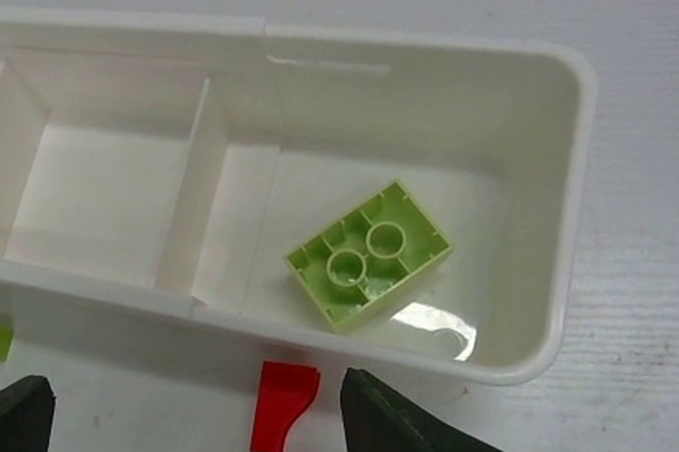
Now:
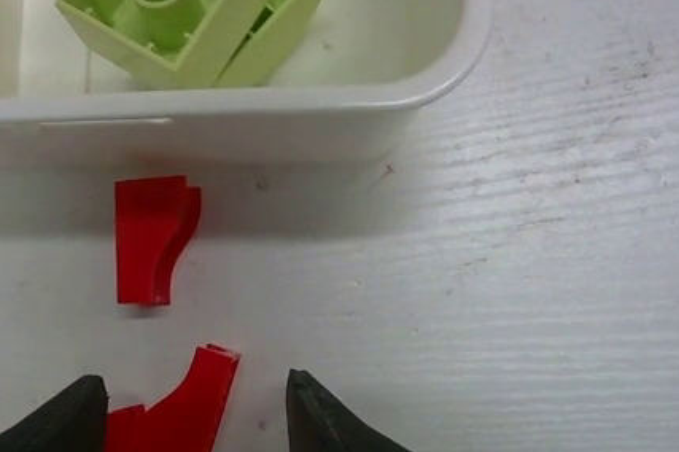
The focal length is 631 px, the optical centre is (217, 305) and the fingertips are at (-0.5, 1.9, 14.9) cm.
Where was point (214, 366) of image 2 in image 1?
out of view
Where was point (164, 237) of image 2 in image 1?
[294, 409]
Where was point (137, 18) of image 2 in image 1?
[320, 281]
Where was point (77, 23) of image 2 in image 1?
[291, 277]
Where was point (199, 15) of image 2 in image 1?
[361, 299]
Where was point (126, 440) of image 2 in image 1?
out of view
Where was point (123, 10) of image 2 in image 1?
[311, 271]
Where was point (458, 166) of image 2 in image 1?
[517, 399]
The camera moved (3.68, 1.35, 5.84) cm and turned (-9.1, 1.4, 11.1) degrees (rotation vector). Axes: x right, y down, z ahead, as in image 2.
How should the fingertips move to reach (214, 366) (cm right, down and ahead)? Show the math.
Same point in image 1: out of view, so can't triangulate
Depth by eye ≈ 15.9 cm
Right of the camera = (x − centre x) × depth ÷ focal length = (214 − 217) × 15.9 ÷ 631 = -0.1 cm
Down from the camera = (y − centre y) × depth ÷ focal length = (366 − 305) × 15.9 ÷ 631 = 1.5 cm
Offset = (right, down, depth) − fingertips = (-0.1, 1.5, 15.9) − (-0.5, 1.9, 14.9) = (0.4, -0.4, 1.0) cm
Between the fingers? maybe
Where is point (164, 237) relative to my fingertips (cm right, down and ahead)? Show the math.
Same point in image 1: (294, 409)
Lens distortion: small
Corrected for the turn = (294, 409) rotated by (9.1, -1.4, -11.1) degrees = (286, 293)
Shift in x = 286 − 164 = 122 px
Pixels from centre = 286 − 217 = 69 px
Depth = (focal length × move right − pixels from centre × move ahead) ÷ shift = (631 × 3.68 − 69 × 5.84) ÷ 122 = (2322.08 − 402.96) ÷ 122 = 1919.12 ÷ 122 = 15.7 cm
Right of the camera = (x − centre x) × depth ÷ focal length = (164 − 217) × 15.7 ÷ 631 = -1.3 cm
Down from the camera = (y − centre y) × depth ÷ focal length = (237 − 305) × 15.7 ÷ 631 = -1.7 cm
Offset = (right, down, depth) − fingertips = (-1.3, -1.7, 15.7) − (-0.5, 1.9, 14.9) = (-0.8, -3.6, 0.8) cm
Between the fingers? no
